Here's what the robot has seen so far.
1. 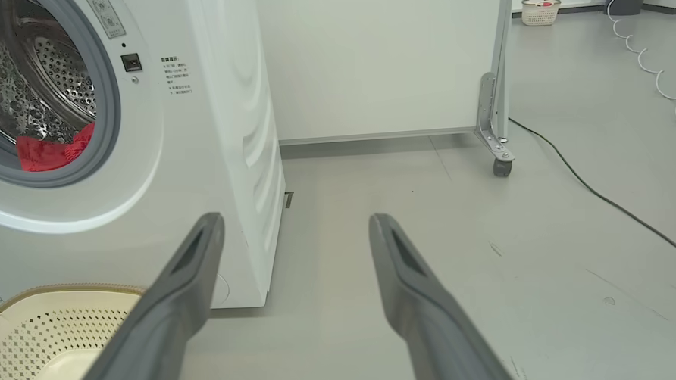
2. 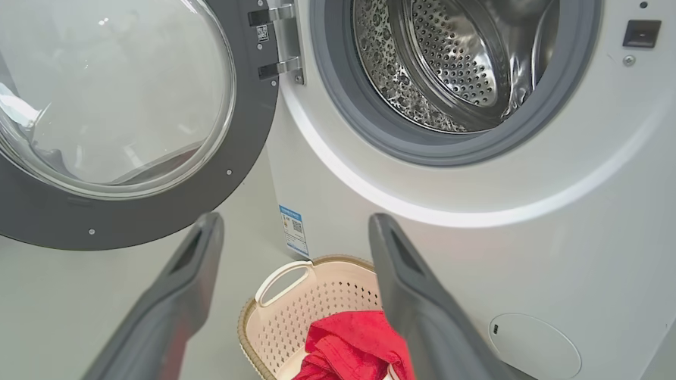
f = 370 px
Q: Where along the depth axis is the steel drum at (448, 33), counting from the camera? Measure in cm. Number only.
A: 71.3
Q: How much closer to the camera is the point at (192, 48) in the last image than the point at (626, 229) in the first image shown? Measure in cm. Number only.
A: 38.7
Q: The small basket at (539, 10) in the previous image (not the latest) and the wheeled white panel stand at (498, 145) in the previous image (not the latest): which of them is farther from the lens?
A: small basket
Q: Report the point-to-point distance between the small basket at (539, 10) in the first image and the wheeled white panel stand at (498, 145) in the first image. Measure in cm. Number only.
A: 195.5
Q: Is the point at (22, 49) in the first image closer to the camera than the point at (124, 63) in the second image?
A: no
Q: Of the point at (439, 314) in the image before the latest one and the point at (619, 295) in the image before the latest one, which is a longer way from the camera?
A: point at (619, 295) in the image before the latest one
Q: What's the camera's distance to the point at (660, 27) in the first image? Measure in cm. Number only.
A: 210.3
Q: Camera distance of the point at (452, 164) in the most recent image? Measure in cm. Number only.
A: 46.5
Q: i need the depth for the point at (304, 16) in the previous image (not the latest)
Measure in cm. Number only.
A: 92.3
